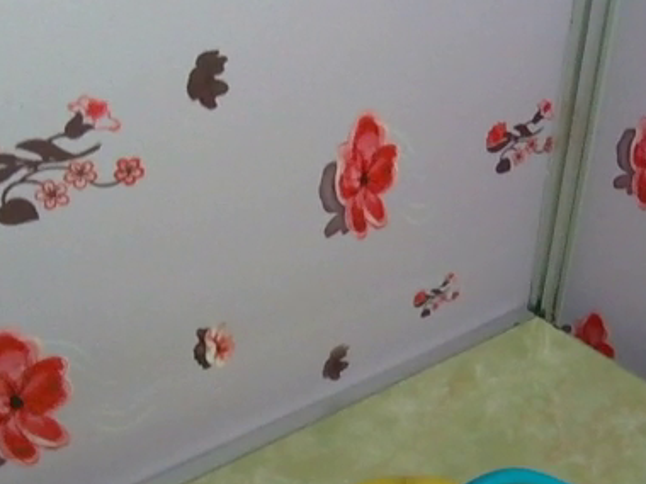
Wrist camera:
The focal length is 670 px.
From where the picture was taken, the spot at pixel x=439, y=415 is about 0.645 m away.
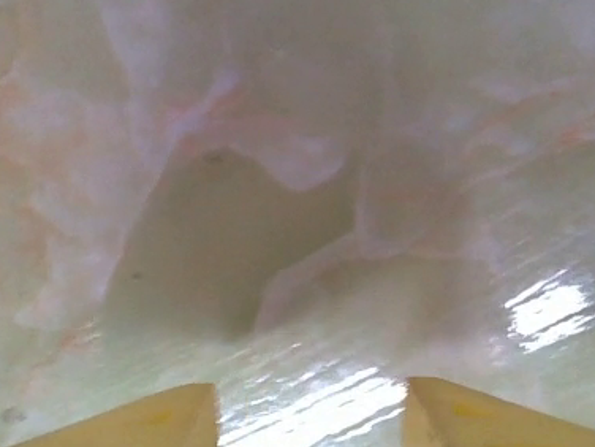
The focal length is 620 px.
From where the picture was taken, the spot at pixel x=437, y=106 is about 0.096 m away.
